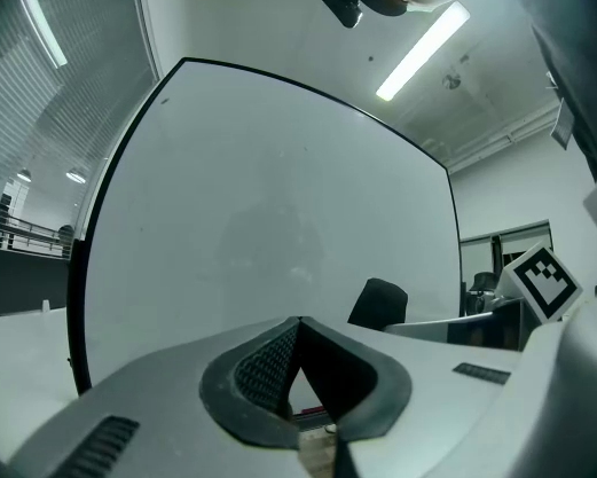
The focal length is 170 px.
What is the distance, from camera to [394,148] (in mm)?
457

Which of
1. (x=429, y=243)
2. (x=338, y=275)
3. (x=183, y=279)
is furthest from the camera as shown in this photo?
(x=429, y=243)

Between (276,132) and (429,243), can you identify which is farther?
(429,243)

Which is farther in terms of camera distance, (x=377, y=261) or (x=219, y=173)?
(x=377, y=261)

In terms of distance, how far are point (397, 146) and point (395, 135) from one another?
0.050m

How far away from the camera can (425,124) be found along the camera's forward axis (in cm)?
165.7

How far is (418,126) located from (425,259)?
7.754 ft

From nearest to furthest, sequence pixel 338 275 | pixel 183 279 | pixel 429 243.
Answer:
pixel 183 279
pixel 338 275
pixel 429 243

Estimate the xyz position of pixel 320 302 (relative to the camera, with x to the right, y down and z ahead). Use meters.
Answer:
(0.038, 0.113, 0.297)

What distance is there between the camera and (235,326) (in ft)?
0.799

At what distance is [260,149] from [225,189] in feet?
0.352

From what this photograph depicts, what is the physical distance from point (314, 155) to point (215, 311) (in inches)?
13.56

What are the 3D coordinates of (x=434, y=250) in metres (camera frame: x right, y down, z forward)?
(0.419, 0.039, 0.446)

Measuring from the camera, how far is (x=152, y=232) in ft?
0.722

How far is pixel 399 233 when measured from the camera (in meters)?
0.396

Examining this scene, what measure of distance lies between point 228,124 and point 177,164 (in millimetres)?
127

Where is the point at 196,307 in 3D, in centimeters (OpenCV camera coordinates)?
(-15.1, 10.2, 22.8)

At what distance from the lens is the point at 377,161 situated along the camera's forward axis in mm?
413

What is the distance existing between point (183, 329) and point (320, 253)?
254mm

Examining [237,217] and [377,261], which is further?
[377,261]

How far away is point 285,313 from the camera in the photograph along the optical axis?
273 millimetres

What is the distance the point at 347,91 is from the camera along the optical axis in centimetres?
156.1

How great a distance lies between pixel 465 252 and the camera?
176.5 cm
